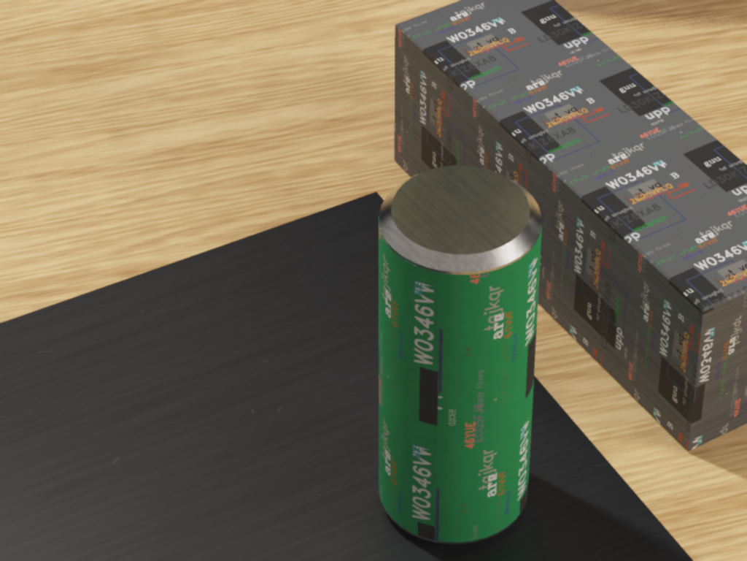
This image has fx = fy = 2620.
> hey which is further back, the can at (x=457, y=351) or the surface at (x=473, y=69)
The surface at (x=473, y=69).
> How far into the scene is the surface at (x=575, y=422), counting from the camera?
Roughly 96.6 cm.
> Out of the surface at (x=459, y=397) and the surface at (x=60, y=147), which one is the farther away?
The surface at (x=60, y=147).
